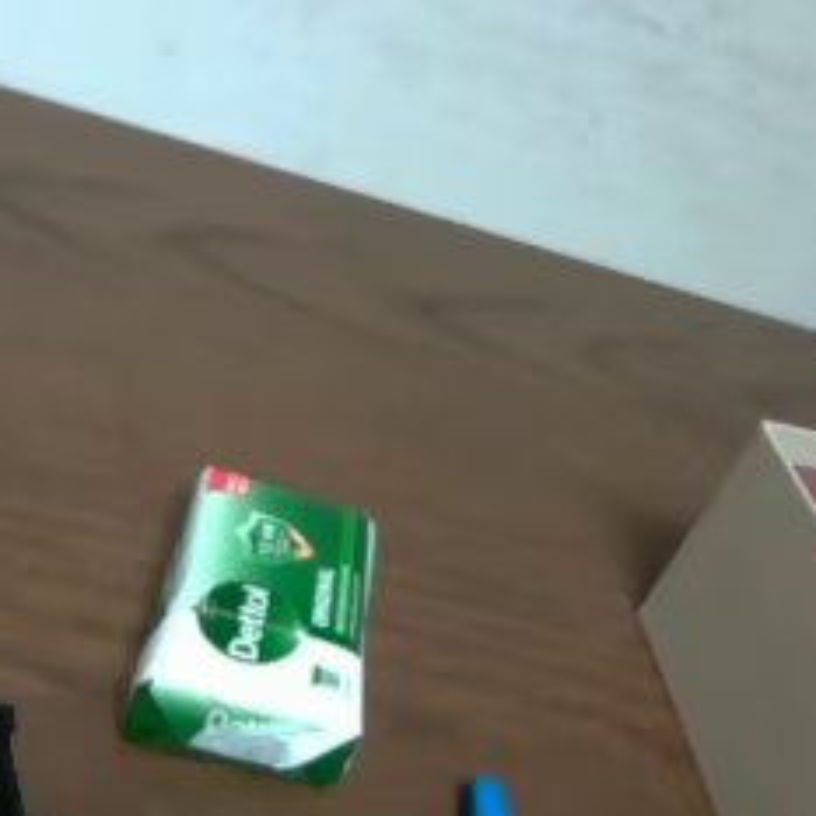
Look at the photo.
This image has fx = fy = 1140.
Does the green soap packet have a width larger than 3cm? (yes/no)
Yes

